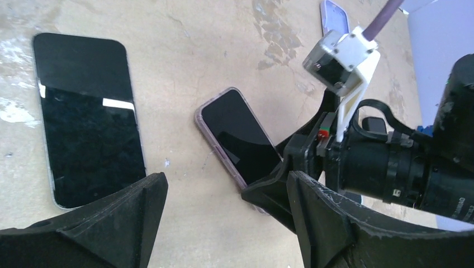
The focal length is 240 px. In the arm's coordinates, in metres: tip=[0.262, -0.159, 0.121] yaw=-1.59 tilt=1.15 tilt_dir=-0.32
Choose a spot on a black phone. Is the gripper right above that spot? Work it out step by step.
Black phone: at (96, 162)
Spot straight below the gripper: (167, 182)
Offset right in the image ≈ -0.065 m
Offset up in the image ≈ 0.014 m
Image right, in the arm's axes = (cos(yaw), sin(yaw)) = (cos(-1.59), sin(-1.59)) = (-0.019, -1.000)
Image up, in the arm's axes = (-sin(yaw), cos(yaw)) = (1.000, -0.019)
Move = offset right × image right + offset up × image up = -0.065 × (-0.019, -1.000) + 0.014 × (1.000, -0.019) = (0.015, 0.065) m
Target = tip + move = (0.262, -0.159) + (0.015, 0.065) = (0.277, -0.094) m
Distance to move = √(0.015² + 0.065²) = 0.067 m
Lined up (within 0.02 m)? 0.067 ≥ 0.02, so no
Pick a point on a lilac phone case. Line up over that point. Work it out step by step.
Lilac phone case: at (211, 139)
Spot straight below the gripper: (167, 182)
Offset right in the image ≈ 0.044 m
Offset up in the image ≈ 0.048 m
Image right, in the arm's axes = (cos(yaw), sin(yaw)) = (cos(-1.59), sin(-1.59)) = (-0.019, -1.000)
Image up, in the arm's axes = (-sin(yaw), cos(yaw)) = (1.000, -0.019)
Move = offset right × image right + offset up × image up = 0.044 × (-0.019, -1.000) + 0.048 × (1.000, -0.019) = (0.047, -0.045) m
Target = tip + move = (0.262, -0.159) + (0.047, -0.045) = (0.309, -0.204) m
Distance to move = √(0.047² + (-0.045)²) = 0.065 m
Already lined up (within 0.02 m)? 0.065 ≥ 0.02, so no
